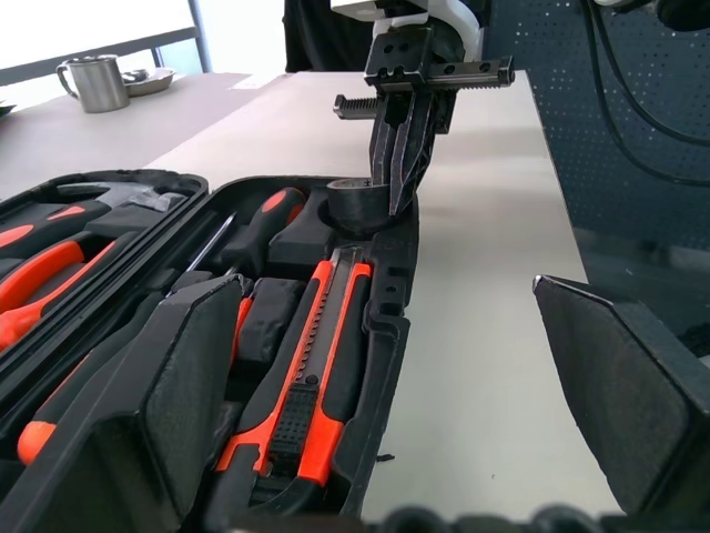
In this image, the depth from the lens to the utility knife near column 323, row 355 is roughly 0.18 m.
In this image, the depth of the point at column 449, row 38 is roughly 0.25 m.
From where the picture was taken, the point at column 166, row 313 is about 0.07 m away.
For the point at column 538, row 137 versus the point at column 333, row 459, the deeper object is the point at column 538, row 137.
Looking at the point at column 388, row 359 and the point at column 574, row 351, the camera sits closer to the point at column 574, row 351.
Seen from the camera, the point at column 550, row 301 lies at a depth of 0.10 m.
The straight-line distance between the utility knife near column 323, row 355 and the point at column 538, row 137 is 0.35 m.
